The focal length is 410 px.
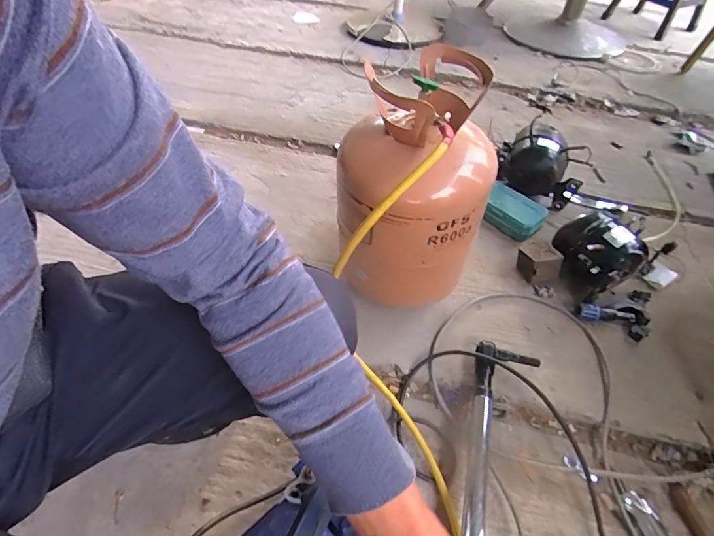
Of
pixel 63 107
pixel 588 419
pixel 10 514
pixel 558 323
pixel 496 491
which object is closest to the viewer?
pixel 63 107

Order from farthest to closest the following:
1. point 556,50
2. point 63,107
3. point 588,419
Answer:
point 556,50 → point 588,419 → point 63,107

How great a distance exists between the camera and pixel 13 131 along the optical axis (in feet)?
0.58

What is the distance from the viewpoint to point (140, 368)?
0.37 meters

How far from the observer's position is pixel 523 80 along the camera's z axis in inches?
58.47

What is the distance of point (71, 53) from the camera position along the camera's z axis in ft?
0.61

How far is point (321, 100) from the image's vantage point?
4.399ft

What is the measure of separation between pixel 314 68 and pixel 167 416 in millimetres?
1477

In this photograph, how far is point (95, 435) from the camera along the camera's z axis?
38.5 centimetres

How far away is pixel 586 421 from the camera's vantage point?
2.208 ft

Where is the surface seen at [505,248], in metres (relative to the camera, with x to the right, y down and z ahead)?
(0.331, -0.043, 0.909)

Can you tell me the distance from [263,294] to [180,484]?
1.509 feet

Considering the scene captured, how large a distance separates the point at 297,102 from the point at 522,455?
3.828ft

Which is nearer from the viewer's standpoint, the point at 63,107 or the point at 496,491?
the point at 63,107

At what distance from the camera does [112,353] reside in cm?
36.2

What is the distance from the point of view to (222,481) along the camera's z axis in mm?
604

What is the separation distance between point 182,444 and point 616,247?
0.83 metres

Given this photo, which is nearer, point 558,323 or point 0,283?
point 0,283

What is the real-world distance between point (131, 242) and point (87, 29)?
0.362 feet

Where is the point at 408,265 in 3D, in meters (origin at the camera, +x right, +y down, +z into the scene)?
(0.081, -0.004, 0.639)

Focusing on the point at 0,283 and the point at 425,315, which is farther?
the point at 425,315

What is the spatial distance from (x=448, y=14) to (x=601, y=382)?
5.360 feet

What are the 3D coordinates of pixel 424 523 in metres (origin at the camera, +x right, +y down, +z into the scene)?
(0.047, 0.179, 0.286)
